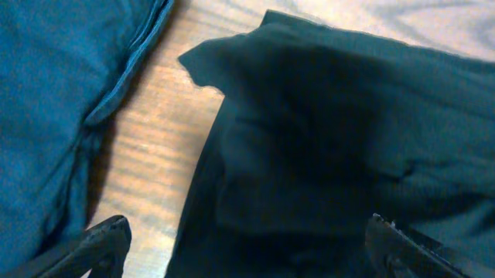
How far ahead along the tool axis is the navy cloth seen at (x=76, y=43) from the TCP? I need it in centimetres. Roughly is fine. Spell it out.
eleven centimetres

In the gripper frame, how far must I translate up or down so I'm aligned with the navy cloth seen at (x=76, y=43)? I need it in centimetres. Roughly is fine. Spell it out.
six centimetres up

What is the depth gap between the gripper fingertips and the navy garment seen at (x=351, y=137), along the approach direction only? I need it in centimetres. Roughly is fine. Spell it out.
twelve centimetres

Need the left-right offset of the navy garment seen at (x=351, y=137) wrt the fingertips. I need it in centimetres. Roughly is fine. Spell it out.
eight centimetres right

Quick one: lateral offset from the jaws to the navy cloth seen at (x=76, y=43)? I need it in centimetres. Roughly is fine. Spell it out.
twelve centimetres left

